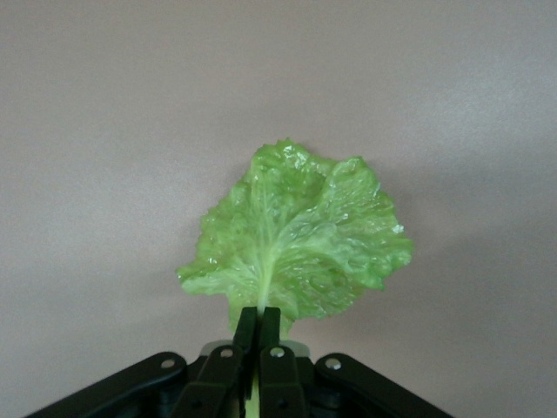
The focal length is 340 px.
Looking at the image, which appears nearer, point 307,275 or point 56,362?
point 307,275

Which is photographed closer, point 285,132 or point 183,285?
point 183,285

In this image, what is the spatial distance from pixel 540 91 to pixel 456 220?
10.6 cm

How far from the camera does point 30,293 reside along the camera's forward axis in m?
0.25

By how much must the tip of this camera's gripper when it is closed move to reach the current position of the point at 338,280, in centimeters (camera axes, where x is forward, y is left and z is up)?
(0.7, -4.0, 2.8)

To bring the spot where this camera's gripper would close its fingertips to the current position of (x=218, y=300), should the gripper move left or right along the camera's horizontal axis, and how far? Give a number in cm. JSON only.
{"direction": "left", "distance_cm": 3.5}

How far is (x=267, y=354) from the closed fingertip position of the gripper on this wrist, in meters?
0.05

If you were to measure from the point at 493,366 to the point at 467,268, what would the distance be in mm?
73

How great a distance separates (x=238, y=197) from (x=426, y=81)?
15.8 cm

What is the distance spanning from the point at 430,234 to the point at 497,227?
4.7 cm

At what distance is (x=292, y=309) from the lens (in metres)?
0.17

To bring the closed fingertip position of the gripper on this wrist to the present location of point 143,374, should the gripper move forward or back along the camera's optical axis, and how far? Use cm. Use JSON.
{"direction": "back", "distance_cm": 5.9}

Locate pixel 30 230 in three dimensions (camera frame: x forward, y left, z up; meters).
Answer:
(0.250, 0.188, -0.013)

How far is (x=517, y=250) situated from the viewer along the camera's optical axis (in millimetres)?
236

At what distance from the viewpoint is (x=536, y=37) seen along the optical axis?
230 millimetres

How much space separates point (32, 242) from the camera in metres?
0.25

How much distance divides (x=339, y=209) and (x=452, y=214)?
0.11 m

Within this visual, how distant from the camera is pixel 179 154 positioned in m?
0.24

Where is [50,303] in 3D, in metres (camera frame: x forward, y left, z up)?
(0.252, 0.174, -0.068)

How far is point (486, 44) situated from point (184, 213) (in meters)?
0.24

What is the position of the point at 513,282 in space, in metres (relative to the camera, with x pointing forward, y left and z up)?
(0.237, -0.165, -0.050)

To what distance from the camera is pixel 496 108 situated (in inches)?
9.16

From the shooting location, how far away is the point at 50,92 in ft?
0.80

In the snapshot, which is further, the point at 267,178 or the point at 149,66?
the point at 149,66

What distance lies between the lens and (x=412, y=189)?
23.7 cm
